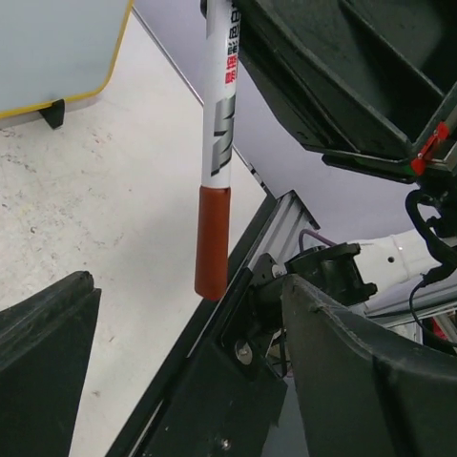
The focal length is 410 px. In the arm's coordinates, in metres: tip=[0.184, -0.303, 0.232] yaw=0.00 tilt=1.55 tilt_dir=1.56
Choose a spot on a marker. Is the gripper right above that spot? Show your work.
Marker: pixel (221, 204)
Where the gripper would land: (186, 280)
Offset right in the picture ≈ -0.009 m (measured in the arm's xy plane; from this camera angle, the point appears right of the landing spot)
Offset up in the picture ≈ 0.013 m
Picture right, in the arm's axes = (cos(yaw), sin(yaw)) = (cos(0.00), sin(0.00)) = (1.000, 0.000)
Picture up, in the arm's axes = (-sin(yaw), cos(yaw)) = (0.000, 1.000)
Move = offset right × picture right + offset up × picture up = -0.009 × (1.000, 0.000) + 0.013 × (0.000, 1.000) = (-0.009, 0.013) m
Goal = tip + move = (0.184, -0.303) + (-0.009, 0.013) = (0.175, -0.290) m
Distance to move = √((-0.009)² + 0.013²) = 0.016 m
Lined up (within 0.02 m)? 0.016 < 0.02, so yes
